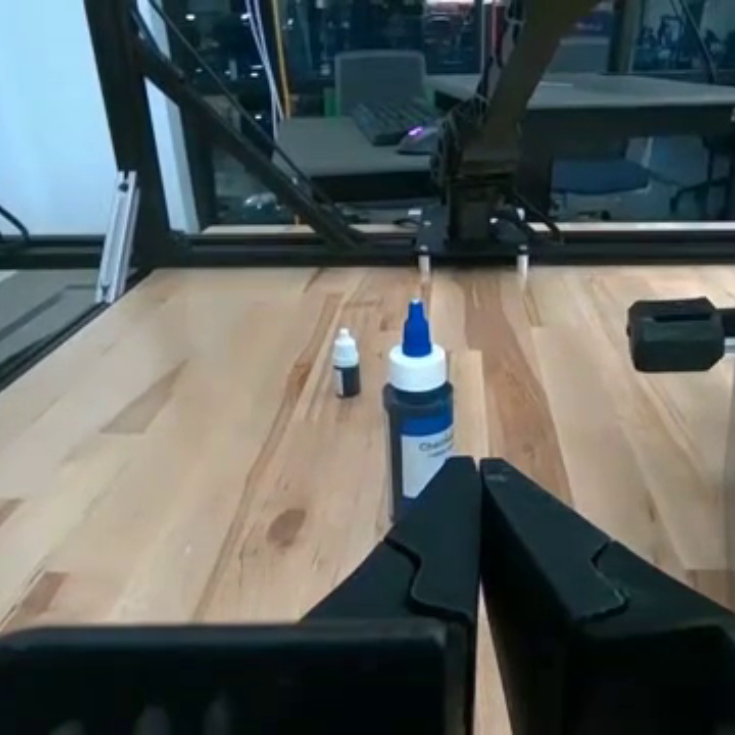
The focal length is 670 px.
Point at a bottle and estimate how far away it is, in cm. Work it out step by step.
Pixel: (415, 395)
Edges: (386, 410), (452, 410)
Size in the image = 452 - 386 = 66 px
Real size ≈ 3.1 cm
Depth = focal length · real size / size in the image = 670 · 3.1 / 66 = 31.5 cm
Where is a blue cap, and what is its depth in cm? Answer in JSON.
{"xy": [415, 346], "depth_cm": 30.7}
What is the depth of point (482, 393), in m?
0.479
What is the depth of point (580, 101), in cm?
105.1
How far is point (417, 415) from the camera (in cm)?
31.2
